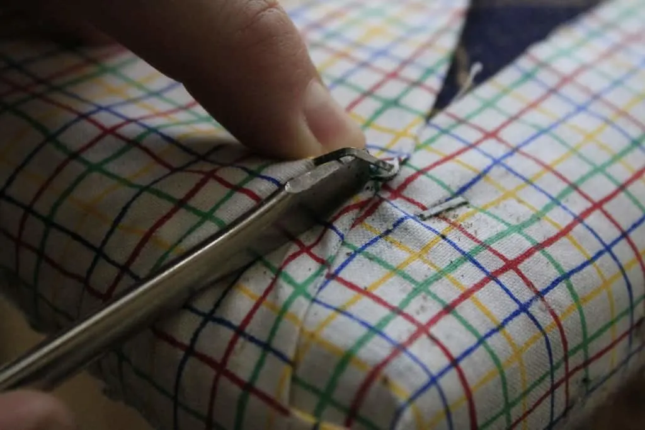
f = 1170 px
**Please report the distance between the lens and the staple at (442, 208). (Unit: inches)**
approx. 9.2 inches

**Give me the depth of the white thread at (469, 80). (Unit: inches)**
approx. 11.0 inches

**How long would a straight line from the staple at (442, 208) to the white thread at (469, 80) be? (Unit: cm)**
approx. 5.6 centimetres

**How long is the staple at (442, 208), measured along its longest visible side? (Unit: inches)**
approx. 0.4 inches

